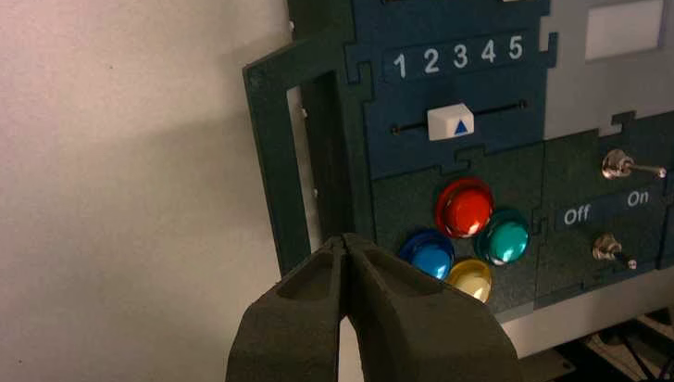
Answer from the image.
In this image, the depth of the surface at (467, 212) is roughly 203 mm.
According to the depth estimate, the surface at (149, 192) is 241 mm from the camera.
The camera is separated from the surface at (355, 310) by 120 mm.
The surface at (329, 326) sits 77 mm from the camera.
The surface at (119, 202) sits 238 mm from the camera.
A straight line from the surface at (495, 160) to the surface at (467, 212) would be 32 mm long.
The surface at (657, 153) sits 247 mm from the camera.
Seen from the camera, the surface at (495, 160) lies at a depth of 210 mm.
